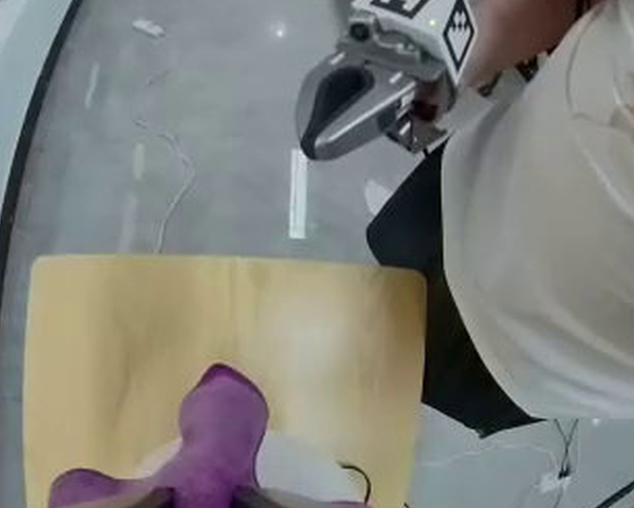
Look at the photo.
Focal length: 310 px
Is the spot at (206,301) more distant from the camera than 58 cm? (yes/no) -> No.
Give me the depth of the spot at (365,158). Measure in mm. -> It's roughly 1441 mm from the lens.
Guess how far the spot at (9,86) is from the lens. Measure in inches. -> About 37.2 in from the camera.
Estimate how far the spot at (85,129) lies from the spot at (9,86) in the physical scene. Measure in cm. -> Estimated: 42.8 cm.
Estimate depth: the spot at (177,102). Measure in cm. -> That's 133.9 cm.
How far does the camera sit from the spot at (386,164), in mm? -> Its depth is about 1455 mm.
